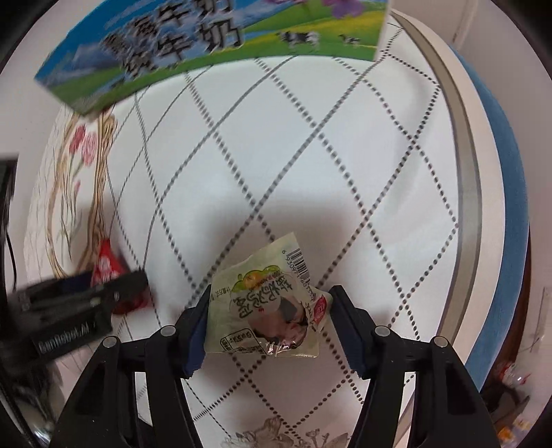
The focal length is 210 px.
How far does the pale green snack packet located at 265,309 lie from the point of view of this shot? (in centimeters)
I'd estimate 8.4 cm.
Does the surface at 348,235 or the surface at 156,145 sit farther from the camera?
The surface at 156,145 is further away.
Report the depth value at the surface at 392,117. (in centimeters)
12.5 cm from the camera.
